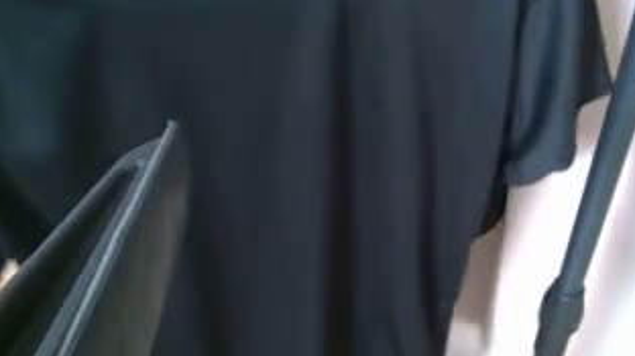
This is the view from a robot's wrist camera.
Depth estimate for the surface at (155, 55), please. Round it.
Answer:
0.39 m
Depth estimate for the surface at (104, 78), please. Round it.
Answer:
0.38 m
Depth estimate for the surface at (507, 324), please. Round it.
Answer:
0.96 m
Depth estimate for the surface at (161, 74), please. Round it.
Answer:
0.39 m
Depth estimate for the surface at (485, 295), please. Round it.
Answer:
0.98 m
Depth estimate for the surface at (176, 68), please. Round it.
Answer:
0.39 m
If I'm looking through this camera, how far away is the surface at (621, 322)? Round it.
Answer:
0.75 m
